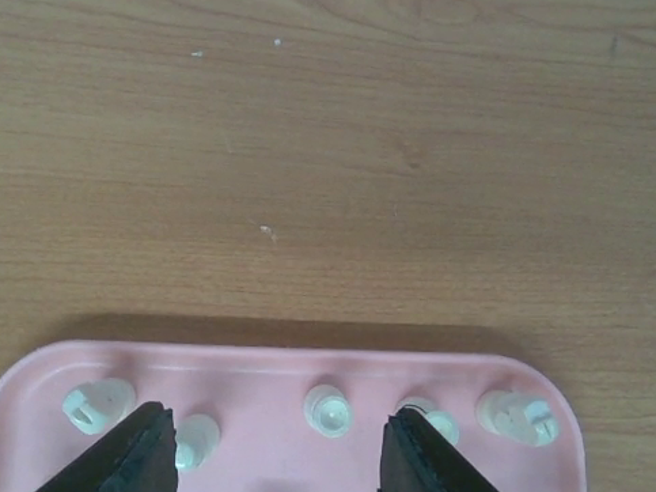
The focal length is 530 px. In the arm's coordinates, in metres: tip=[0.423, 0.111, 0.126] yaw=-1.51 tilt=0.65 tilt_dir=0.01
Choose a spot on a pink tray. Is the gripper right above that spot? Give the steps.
Pink tray: pixel (285, 476)
Where the gripper would land: (275, 394)
Gap right in the picture ≈ 0.004 m
Gap up in the picture ≈ -0.030 m
Picture right, in the arm's axes = (cos(yaw), sin(yaw)) = (cos(-1.51), sin(-1.51)) = (0.061, -0.998)
Picture up, in the arm's axes = (-sin(yaw), cos(yaw)) = (0.998, 0.061)
Move = gap right * picture right + gap up * picture up = 0.004 * (0.061, -0.998) + (-0.030) * (0.998, 0.061) = (-0.030, -0.006) m
New position = tip + move = (0.423, 0.111) + (-0.030, -0.006) = (0.393, 0.105) m
Length of the move = sqrt((-0.030)^2 + (-0.006)^2) = 0.031 m
Lined up (within 0.02 m)? 0.031 >= 0.02, so no
